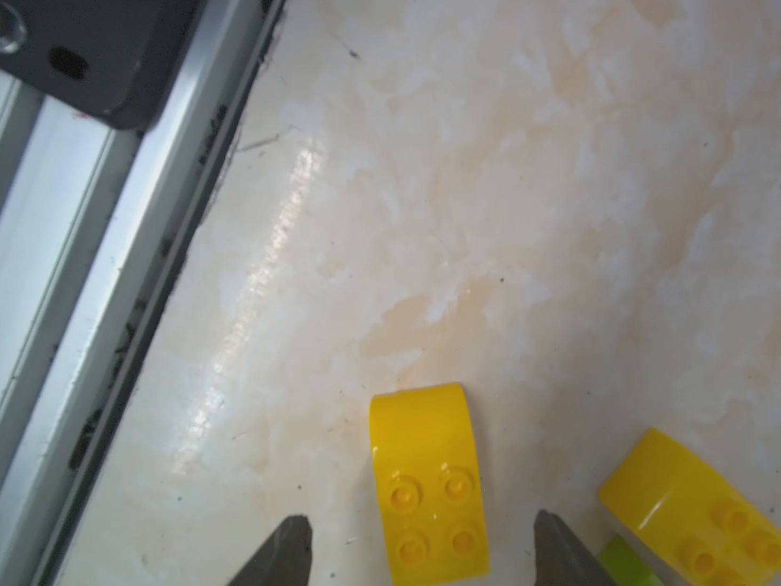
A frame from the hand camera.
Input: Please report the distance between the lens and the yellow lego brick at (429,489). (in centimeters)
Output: 10.6 cm
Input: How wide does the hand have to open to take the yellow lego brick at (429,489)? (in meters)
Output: 0.030 m
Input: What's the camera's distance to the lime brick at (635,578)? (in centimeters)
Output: 12.0 cm
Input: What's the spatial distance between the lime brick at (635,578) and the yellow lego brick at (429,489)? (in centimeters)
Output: 7.8 cm
